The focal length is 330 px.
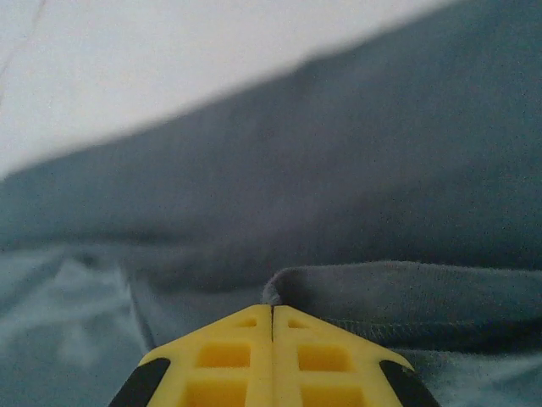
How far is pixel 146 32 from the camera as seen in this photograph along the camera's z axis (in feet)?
0.554

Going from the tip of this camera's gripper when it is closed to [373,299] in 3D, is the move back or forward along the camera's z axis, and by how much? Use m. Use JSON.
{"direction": "forward", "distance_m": 0.034}

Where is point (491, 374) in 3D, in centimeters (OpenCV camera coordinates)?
(8.1, 6.2, 12.0)

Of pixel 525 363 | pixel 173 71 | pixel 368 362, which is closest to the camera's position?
pixel 368 362

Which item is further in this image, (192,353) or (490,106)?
(490,106)

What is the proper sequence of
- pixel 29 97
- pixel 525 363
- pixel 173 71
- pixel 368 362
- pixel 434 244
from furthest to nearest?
pixel 29 97
pixel 173 71
pixel 434 244
pixel 525 363
pixel 368 362

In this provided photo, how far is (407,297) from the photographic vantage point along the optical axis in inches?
4.96

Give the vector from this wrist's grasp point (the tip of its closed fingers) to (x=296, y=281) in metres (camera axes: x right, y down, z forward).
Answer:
(0.010, -0.003, 0.038)

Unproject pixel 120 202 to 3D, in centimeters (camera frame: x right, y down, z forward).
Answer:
(-8.1, -0.1, 18.1)

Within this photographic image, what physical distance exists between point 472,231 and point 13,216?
0.247m

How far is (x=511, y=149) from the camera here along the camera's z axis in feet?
0.440

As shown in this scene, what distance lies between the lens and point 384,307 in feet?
0.417

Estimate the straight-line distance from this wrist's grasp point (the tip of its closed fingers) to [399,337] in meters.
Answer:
0.062

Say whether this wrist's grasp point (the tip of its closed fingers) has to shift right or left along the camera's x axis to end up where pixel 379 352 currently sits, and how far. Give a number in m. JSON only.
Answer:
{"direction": "right", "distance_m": 0.021}

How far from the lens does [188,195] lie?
0.171 m

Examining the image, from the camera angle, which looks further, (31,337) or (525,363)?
(31,337)

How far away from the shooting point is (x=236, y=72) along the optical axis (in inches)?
6.29

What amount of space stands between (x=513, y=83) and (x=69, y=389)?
28.3 centimetres

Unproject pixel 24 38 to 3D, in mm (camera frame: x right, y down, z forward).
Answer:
(-139, -94, 187)

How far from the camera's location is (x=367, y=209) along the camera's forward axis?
0.494 ft

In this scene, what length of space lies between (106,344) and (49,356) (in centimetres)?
4.5

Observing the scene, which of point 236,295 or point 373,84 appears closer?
point 373,84

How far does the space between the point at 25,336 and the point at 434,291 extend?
0.234 meters

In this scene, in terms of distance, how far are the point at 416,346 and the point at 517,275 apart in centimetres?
4.6

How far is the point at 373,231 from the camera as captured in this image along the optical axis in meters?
0.151

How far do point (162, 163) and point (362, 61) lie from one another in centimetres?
10.9

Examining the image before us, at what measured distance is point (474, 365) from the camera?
12.0 centimetres
